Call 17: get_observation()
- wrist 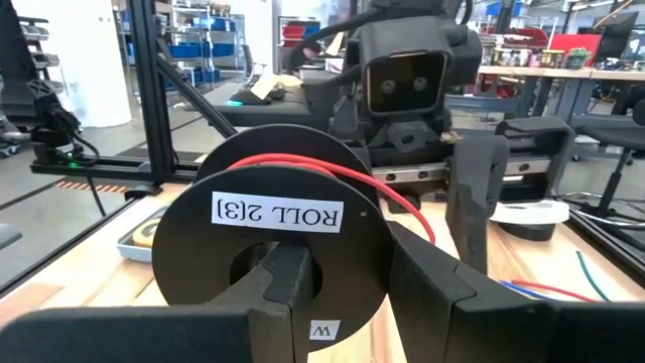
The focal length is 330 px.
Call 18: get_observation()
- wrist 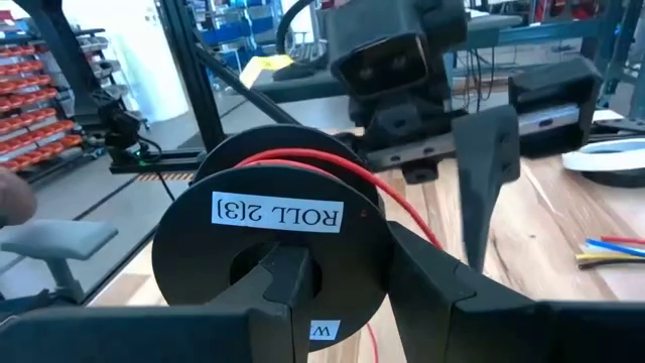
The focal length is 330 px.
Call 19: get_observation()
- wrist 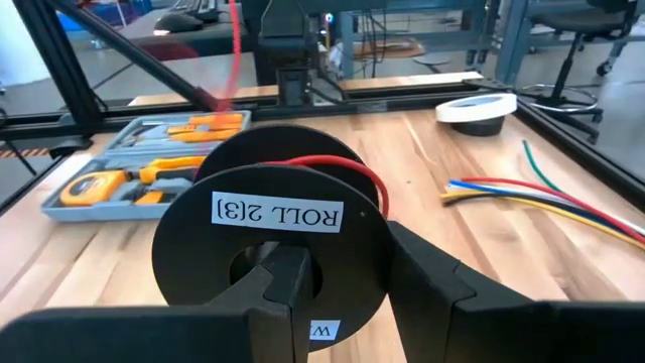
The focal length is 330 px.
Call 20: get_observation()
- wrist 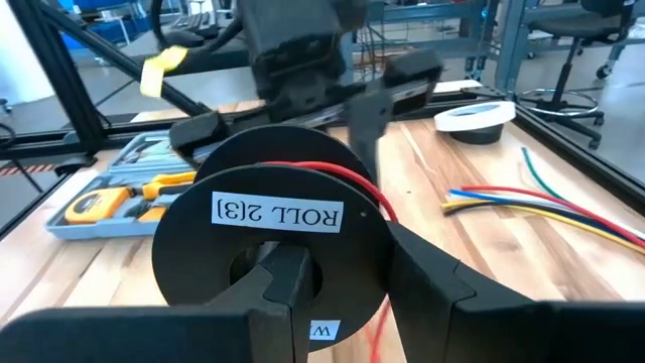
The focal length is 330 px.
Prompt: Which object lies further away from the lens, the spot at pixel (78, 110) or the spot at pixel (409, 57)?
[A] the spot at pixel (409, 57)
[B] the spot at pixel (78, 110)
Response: B

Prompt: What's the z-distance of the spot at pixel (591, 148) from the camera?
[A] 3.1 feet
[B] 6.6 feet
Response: B

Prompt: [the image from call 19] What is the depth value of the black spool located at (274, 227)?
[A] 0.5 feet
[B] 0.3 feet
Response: B

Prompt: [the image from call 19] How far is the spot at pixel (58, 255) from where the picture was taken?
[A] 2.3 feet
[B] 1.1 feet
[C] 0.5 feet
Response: B

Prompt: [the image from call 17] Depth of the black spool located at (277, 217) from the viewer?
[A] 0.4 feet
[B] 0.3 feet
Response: B

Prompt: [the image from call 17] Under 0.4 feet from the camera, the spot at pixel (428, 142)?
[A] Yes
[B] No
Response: B

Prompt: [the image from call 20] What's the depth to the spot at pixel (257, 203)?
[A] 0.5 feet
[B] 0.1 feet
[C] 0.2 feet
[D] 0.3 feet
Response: D

